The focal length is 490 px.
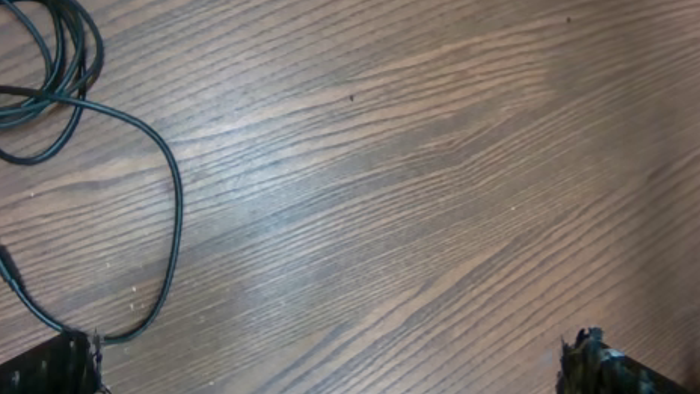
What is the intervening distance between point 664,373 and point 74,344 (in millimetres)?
472

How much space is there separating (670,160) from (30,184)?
511 millimetres

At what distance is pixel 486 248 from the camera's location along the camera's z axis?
0.386 metres

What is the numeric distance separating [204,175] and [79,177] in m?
0.079

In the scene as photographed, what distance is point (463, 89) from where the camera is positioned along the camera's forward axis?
1.296 ft

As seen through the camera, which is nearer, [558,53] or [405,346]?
[405,346]

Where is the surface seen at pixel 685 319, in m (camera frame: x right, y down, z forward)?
(0.290, 0.106, 0.430)

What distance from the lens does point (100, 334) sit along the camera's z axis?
308 millimetres

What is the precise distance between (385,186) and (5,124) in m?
0.255

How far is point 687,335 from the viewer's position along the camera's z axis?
429 mm

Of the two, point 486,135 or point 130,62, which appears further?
point 486,135

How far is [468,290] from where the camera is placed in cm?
37.8

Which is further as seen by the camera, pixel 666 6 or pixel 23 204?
pixel 666 6

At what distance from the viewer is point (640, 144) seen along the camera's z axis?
0.437 meters

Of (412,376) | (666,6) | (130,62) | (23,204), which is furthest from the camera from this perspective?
(666,6)

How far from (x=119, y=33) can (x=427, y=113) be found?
0.230 metres

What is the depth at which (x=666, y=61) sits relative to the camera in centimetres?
45.5

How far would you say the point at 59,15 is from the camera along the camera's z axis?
0.315 meters

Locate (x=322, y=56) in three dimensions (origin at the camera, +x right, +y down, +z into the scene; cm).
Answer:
(-2.1, -10.5, 36.6)

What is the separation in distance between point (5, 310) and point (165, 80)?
17.6 cm

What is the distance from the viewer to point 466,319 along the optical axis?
376 millimetres

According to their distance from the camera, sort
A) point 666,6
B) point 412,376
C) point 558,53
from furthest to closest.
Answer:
point 666,6, point 558,53, point 412,376

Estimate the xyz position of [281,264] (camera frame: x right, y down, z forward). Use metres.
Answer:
(-0.048, 0.047, 0.342)
